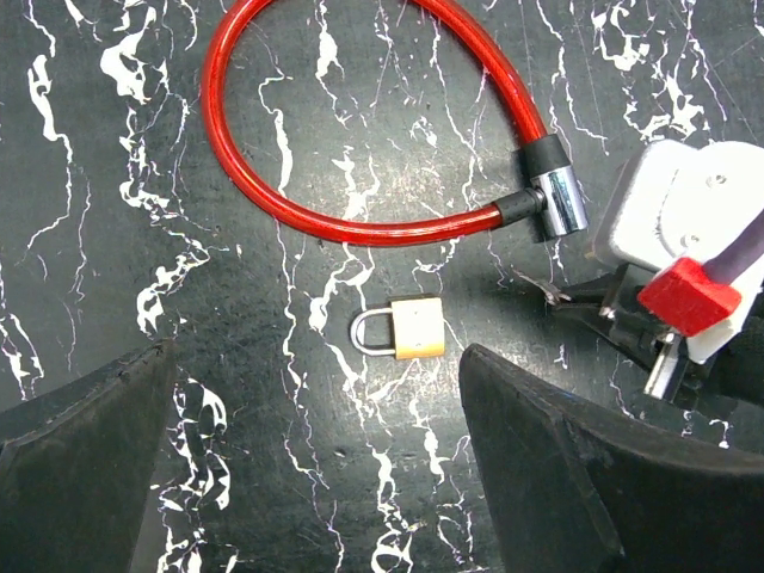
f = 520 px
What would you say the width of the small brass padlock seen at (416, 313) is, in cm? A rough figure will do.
Approximately 4 cm.
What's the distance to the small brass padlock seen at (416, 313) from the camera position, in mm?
Somewhere near 318 mm.
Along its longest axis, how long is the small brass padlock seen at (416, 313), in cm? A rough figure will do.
around 6 cm
